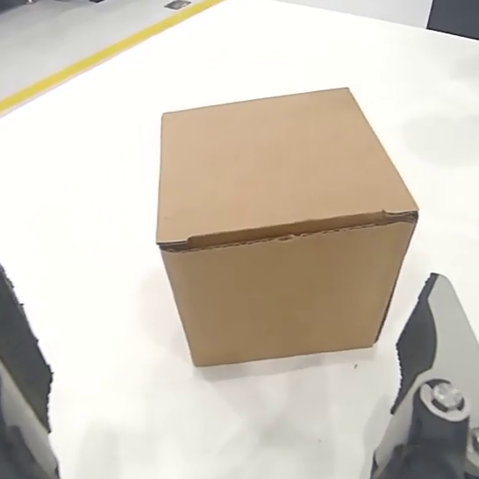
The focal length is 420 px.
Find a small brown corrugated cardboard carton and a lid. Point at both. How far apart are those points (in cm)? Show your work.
Small brown corrugated cardboard carton: at (285, 224), depth ≈ 12.9 cm
Lid: at (293, 163), depth ≈ 14.6 cm
Gap in the image plane ≈ 2.3 cm
Depth gap = 14.6 - 12.9 = 1.7 cm
Total distance = sqrt(gap in the image plane^2 + depth gap^2) = sqrt(2.3^2 + 1.7^2) = 2.9 cm
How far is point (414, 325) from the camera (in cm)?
10.8
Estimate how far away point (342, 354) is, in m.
0.188
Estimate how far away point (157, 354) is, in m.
0.200
